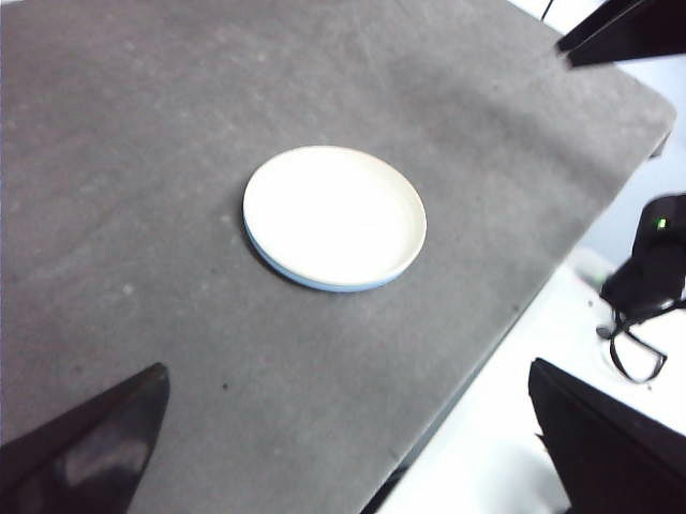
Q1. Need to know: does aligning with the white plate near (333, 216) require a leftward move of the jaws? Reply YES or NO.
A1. YES.

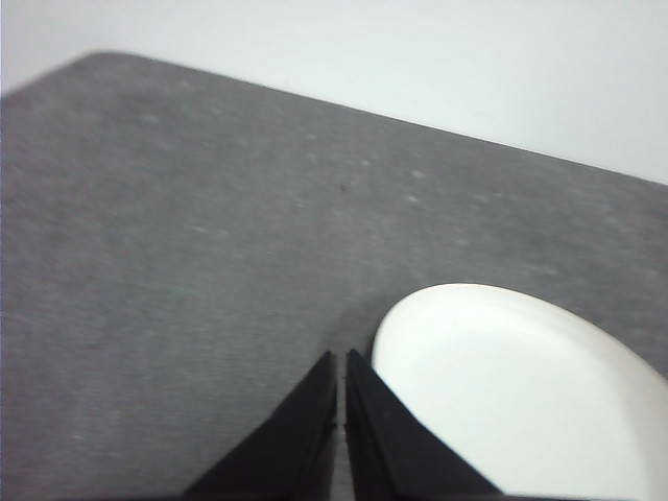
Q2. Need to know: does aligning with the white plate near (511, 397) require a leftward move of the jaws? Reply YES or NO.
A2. NO.

